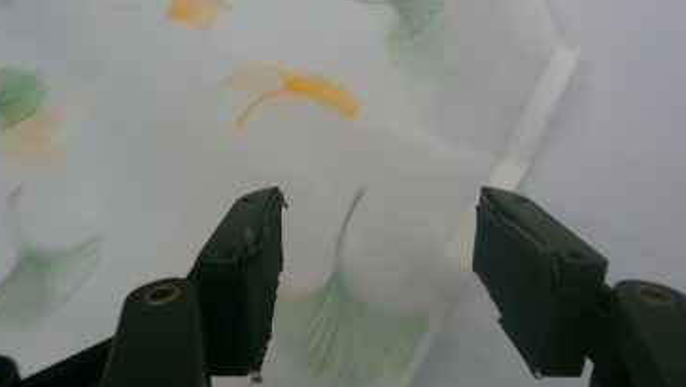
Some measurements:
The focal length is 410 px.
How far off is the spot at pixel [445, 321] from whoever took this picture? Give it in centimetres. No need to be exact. 14 cm
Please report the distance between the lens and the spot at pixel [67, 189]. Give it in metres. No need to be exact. 0.18 m
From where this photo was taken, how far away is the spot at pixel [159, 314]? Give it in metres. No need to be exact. 0.06 m
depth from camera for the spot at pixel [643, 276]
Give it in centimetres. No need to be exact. 15 cm
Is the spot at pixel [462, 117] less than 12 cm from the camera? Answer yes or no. no
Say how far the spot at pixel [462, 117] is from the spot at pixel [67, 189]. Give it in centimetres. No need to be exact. 18 cm
